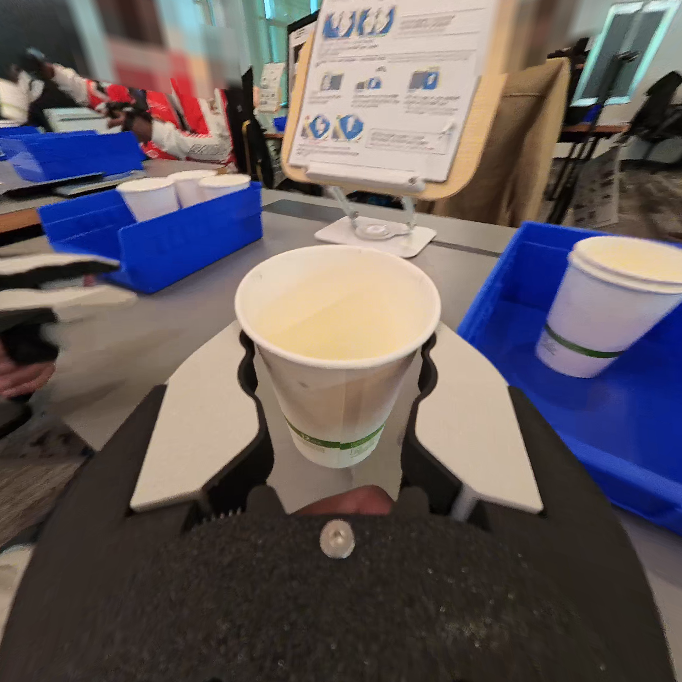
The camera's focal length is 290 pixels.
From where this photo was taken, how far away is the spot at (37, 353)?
234 mm

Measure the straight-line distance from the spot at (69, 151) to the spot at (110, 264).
843 mm

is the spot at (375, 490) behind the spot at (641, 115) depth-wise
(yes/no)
no

